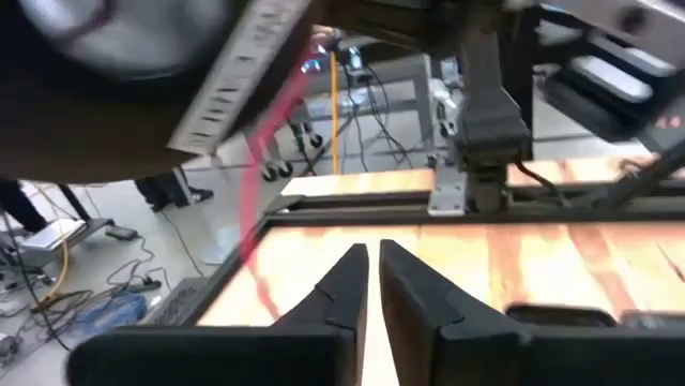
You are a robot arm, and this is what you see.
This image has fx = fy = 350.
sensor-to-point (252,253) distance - 56.8 cm
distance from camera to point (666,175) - 38.7 cm
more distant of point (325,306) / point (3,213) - point (3,213)
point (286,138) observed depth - 296.8 cm
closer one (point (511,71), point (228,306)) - point (228,306)
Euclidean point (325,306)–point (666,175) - 49.1 cm
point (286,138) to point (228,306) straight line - 260.1 cm
